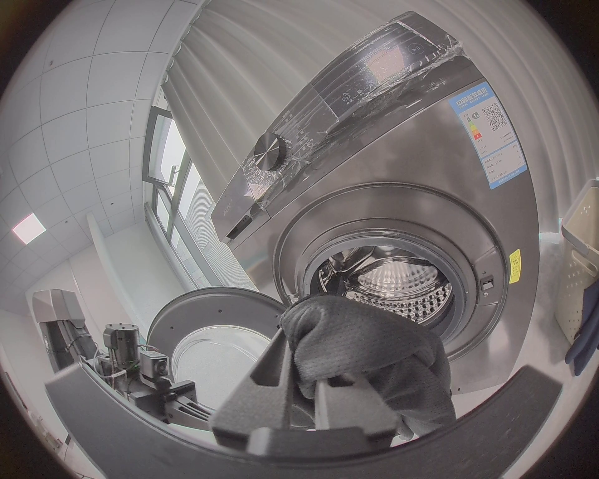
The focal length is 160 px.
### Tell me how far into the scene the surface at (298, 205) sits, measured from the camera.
9.8 inches

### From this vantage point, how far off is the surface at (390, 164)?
6.4 inches

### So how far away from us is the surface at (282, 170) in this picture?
8.8 inches

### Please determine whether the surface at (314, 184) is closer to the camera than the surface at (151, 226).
yep

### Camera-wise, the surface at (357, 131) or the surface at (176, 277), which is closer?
the surface at (357, 131)

